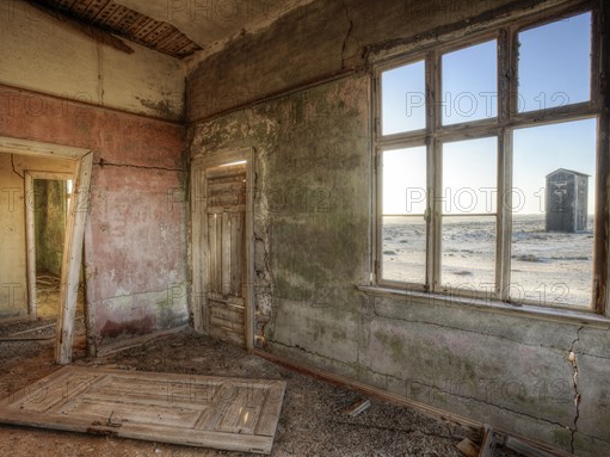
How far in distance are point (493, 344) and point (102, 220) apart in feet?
13.7

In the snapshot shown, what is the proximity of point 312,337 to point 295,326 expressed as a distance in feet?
0.78

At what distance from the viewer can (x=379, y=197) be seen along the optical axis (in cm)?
310

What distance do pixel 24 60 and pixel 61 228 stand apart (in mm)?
5948

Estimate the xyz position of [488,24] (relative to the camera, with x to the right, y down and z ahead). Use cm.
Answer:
(131, -146, 253)

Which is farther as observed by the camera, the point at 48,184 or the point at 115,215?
the point at 48,184

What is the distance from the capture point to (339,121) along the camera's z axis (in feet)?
10.7

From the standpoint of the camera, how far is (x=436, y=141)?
9.26 feet

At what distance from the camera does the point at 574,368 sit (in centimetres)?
227

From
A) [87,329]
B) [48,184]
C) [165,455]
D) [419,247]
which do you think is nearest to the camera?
[165,455]

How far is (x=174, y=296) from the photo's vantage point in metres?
4.69

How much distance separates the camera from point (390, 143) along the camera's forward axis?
3.02m

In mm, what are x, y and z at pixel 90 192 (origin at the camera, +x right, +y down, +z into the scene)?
(-2539, -421, 3837)

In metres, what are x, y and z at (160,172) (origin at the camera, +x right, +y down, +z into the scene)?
(-1.99, -0.77, 4.52)

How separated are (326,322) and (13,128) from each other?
3.76 metres

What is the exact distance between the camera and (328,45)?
330 centimetres

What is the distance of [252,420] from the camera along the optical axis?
2575 millimetres

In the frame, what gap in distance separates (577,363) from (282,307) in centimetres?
249

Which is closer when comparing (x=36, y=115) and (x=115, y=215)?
(x=36, y=115)

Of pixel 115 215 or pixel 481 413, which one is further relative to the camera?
pixel 115 215

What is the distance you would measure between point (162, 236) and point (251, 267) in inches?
59.1

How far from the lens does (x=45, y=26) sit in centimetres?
349

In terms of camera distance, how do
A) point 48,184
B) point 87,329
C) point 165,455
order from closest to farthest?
1. point 165,455
2. point 87,329
3. point 48,184
